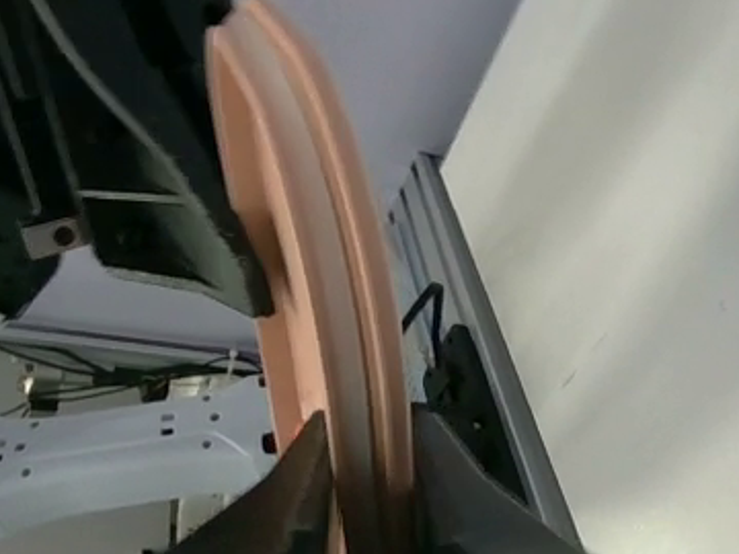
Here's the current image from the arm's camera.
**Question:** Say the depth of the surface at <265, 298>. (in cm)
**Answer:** about 18.5 centimeters

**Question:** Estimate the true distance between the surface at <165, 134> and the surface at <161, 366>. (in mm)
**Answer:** about 685 millimeters

